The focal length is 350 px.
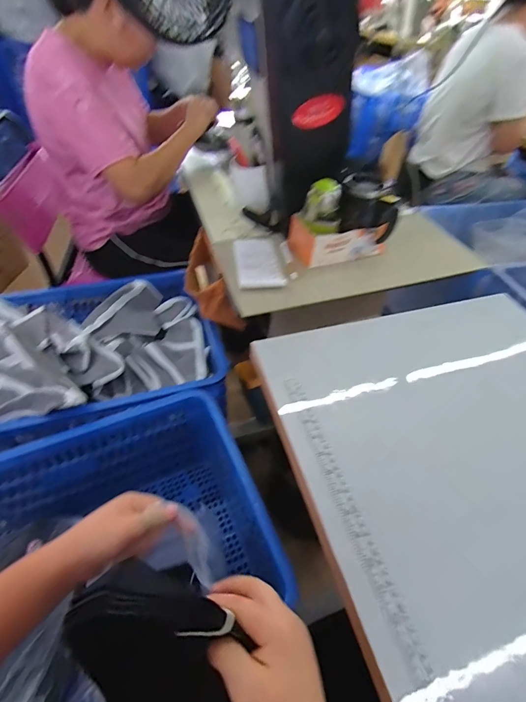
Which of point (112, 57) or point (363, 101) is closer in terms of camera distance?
point (112, 57)

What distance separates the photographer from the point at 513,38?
1202 mm

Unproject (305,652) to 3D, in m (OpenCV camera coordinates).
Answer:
(0.033, 0.236, 0.274)

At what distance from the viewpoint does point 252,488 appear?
565mm

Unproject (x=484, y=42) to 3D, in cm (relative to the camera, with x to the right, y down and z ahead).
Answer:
(78.7, -109.6, 124.3)

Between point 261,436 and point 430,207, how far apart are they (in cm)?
103.8

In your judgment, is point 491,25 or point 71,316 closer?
point 71,316

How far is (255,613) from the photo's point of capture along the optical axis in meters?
0.281

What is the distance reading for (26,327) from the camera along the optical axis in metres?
0.755

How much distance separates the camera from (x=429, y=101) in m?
1.437

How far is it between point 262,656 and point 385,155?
0.963 meters

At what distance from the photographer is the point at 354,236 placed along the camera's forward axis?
694 mm

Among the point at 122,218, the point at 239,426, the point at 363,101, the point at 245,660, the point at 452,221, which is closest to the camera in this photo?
the point at 245,660

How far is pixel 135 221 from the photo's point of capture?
1011 mm

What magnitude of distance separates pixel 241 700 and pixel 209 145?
1.135 m

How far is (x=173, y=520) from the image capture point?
370mm

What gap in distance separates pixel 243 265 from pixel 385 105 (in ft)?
4.980

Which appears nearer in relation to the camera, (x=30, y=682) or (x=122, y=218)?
(x=30, y=682)

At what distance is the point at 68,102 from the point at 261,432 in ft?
3.318

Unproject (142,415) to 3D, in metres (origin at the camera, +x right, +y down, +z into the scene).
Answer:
(-0.231, 0.124, 0.668)

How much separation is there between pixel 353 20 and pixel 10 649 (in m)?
0.846

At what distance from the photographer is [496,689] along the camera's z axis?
0.364 metres

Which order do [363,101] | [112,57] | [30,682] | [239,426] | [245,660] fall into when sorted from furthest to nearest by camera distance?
[363,101]
[239,426]
[112,57]
[30,682]
[245,660]
